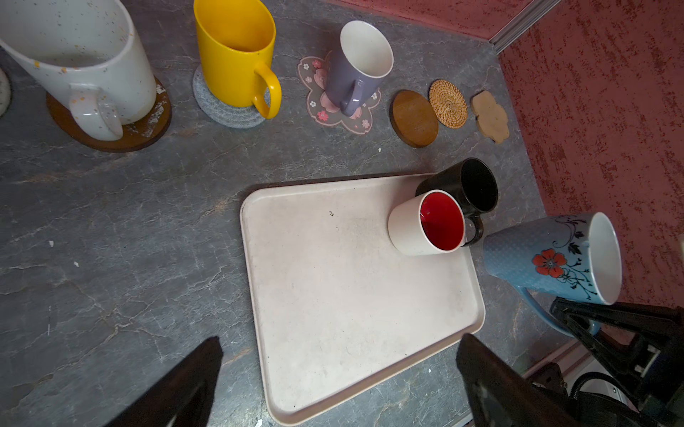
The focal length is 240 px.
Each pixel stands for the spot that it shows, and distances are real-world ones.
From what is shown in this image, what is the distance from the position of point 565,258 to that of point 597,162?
1.705 ft

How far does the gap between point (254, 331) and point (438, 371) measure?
0.967ft

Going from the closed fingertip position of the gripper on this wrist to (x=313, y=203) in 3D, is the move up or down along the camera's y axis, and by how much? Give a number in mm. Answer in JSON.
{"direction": "up", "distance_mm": 62}

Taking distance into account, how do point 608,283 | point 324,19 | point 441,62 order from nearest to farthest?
point 608,283
point 324,19
point 441,62

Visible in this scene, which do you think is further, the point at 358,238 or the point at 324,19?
the point at 324,19

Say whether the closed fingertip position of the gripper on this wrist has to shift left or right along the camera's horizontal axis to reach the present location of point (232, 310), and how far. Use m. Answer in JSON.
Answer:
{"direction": "left", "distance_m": 0.129}

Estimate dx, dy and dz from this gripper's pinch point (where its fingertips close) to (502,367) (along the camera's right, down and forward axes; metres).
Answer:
(0.051, -0.005, -0.021)

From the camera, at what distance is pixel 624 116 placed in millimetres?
506

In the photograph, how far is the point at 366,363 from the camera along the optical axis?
0.337 m

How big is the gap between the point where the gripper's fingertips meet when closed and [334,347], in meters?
0.259

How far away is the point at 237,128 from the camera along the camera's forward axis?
0.337 m

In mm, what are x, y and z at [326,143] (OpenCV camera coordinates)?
(-21, -103, 390)

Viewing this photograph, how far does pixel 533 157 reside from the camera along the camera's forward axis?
661 mm

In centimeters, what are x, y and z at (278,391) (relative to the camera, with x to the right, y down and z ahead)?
(-7.2, 20.1, 28.7)

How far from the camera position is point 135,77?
228 millimetres

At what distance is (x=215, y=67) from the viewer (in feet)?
0.878

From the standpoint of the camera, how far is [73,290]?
0.786 feet

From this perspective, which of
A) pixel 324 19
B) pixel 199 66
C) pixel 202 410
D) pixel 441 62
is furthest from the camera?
pixel 441 62

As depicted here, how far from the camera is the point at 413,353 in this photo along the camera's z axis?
0.369 m

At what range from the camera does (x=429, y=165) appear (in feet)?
1.543

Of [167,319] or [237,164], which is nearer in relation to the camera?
[167,319]

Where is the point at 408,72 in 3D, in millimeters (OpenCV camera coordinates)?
(144, -271, 500)

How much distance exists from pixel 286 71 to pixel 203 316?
351mm

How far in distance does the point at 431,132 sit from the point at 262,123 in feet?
1.049

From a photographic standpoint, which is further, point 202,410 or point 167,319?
point 167,319

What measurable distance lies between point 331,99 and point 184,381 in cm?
39.5

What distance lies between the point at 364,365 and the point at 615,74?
2.461 ft
